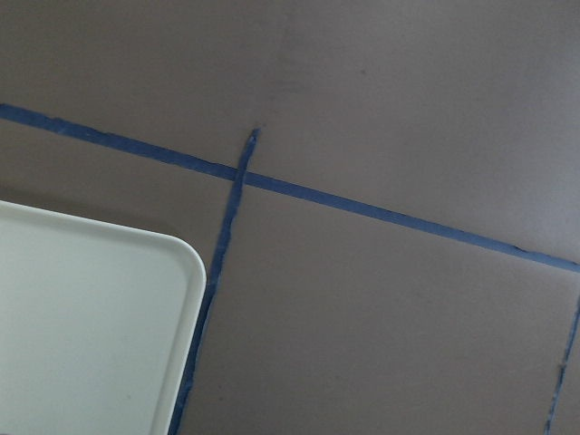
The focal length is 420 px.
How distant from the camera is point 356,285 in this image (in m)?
0.366

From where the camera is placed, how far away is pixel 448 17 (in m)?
0.374

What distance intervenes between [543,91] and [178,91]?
353mm

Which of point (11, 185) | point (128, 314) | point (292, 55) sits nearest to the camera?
point (11, 185)

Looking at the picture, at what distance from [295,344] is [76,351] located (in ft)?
0.541

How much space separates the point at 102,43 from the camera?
11.25 inches

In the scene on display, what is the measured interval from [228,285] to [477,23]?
324 millimetres

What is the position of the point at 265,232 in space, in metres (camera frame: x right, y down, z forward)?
(-0.019, 0.010, 0.335)

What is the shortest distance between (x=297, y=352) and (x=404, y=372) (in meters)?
0.111

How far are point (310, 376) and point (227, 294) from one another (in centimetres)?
10.5

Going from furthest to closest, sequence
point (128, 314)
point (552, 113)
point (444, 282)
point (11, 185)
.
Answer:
point (552, 113) → point (444, 282) → point (128, 314) → point (11, 185)

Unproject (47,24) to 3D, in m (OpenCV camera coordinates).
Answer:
(-0.159, -0.128, 0.274)

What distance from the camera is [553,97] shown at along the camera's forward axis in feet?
1.388

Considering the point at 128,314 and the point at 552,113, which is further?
the point at 552,113

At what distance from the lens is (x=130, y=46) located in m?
0.292

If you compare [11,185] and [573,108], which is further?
[573,108]

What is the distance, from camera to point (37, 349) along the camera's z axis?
28.6 centimetres

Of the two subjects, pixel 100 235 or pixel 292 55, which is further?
pixel 292 55

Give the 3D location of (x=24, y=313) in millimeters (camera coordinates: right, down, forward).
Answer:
(-179, 63, 281)

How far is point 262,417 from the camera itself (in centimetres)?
34.7

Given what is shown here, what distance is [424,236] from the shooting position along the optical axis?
385mm

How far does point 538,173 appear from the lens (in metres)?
0.425

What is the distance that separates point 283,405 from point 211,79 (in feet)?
0.877
